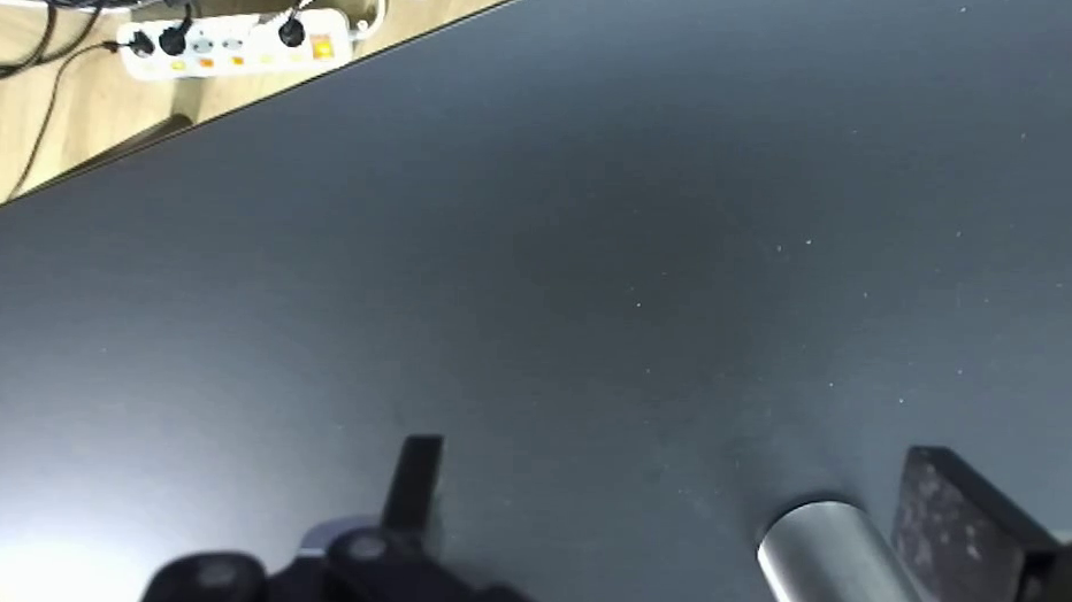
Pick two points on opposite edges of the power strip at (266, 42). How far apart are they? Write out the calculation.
Real size ≈ 30.9 cm
Edge pixels: (118, 53), (349, 37)
Size in the image = sqrt((349 - 118)^2 + (53 - 37)^2) = 232 px
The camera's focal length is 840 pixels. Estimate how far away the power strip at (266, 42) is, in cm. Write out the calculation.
Depth = focal length * real size / size in the image = 840 * 30.9 / 232 = 111.9 cm
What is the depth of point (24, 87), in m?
1.19
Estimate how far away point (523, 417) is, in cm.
63.0
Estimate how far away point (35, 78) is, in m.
1.19
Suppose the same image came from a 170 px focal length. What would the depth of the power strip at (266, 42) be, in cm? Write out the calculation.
Depth = focal length * real size / size in the image = 170 * 30.9 / 232 = 22.6 cm
